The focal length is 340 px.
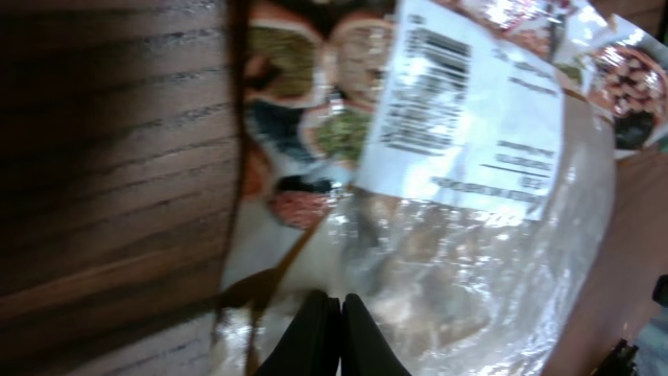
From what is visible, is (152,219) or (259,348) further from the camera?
(259,348)

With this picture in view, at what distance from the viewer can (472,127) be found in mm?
100

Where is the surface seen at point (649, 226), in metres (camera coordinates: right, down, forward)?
(0.323, 0.038, 0.344)

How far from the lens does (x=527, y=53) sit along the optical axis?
112 millimetres

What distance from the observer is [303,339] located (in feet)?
0.21

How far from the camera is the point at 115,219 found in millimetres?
68

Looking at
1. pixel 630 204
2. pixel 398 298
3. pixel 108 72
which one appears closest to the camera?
pixel 108 72

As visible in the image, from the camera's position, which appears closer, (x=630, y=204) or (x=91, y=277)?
(x=91, y=277)

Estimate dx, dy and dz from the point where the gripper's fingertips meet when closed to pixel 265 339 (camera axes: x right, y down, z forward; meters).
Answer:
(-0.019, 0.010, 0.003)

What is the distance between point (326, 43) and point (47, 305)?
8.0 cm

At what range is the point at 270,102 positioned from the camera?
7.6 cm

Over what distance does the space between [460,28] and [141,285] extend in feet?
0.33

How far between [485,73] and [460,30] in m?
0.02

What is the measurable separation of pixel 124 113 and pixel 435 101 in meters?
0.07

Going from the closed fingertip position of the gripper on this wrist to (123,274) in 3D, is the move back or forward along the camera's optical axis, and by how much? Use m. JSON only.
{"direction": "back", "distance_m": 0.022}

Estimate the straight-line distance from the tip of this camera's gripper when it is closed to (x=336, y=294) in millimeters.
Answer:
9

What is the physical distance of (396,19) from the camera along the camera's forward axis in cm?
8.0

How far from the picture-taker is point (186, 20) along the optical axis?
0.06 meters

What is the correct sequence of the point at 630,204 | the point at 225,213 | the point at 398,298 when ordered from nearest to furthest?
the point at 225,213
the point at 398,298
the point at 630,204

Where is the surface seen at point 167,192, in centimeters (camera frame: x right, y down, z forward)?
(-3.6, 0.1, 7.2)

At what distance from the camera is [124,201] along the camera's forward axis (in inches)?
2.69

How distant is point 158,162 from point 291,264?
4.4 cm

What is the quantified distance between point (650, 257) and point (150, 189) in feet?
1.76

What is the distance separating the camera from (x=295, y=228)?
0.09 m

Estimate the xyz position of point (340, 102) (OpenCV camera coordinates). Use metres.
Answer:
(0.002, -0.021, 0.083)

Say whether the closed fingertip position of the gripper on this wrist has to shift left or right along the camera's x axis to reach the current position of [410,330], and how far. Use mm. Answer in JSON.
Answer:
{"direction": "right", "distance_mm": 29}

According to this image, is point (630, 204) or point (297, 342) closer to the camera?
point (297, 342)
